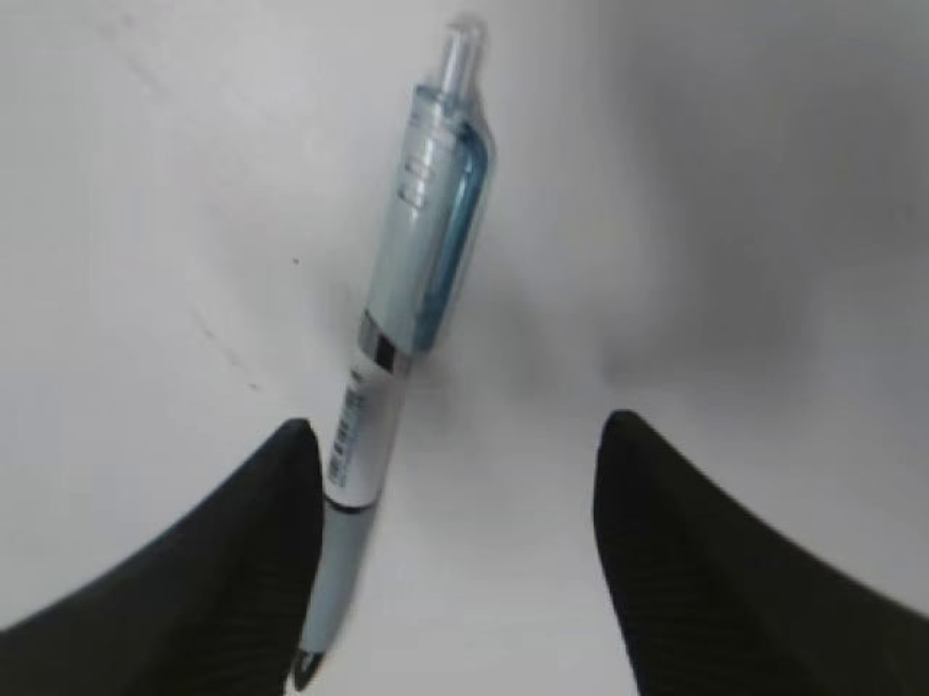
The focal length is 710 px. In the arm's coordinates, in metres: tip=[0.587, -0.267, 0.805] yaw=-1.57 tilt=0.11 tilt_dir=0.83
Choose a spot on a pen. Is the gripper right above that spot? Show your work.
Pen: pixel (440, 189)
Spot straight below the gripper: (468, 403)
Offset right in the image: about -0.004 m
Offset up in the image: about 0.045 m
Image right, in the arm's axes = (cos(yaw), sin(yaw)) = (cos(-1.57), sin(-1.57)) = (0.001, -1.000)
Image up, in the arm's axes = (-sin(yaw), cos(yaw)) = (1.000, 0.001)
Move = offset right * image right + offset up * image up = -0.004 * (0.001, -1.000) + 0.045 * (1.000, 0.001) = (0.045, 0.004) m
New position = tip + move = (0.587, -0.267) + (0.045, 0.004) = (0.632, -0.263) m
Distance to move = sqrt(0.045^2 + 0.004^2) = 0.045 m
Lined up (within 0.02 m)? 0.045 >= 0.02, so no
